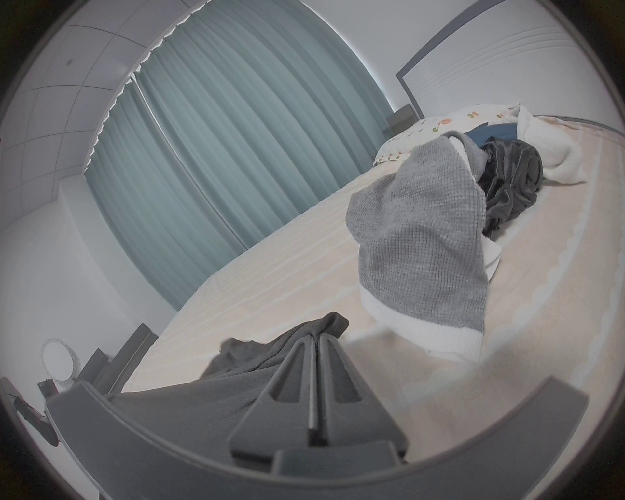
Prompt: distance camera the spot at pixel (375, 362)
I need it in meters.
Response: roughly 0.131 meters

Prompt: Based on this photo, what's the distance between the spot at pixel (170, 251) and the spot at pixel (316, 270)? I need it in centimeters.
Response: roughly 203.3 centimeters

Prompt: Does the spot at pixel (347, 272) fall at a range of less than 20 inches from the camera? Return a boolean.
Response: true

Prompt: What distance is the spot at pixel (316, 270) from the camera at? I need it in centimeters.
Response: roughly 33.8 centimeters

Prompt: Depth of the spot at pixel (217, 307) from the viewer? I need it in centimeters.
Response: roughly 51.1 centimeters

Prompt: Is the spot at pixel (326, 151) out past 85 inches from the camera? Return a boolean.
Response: false

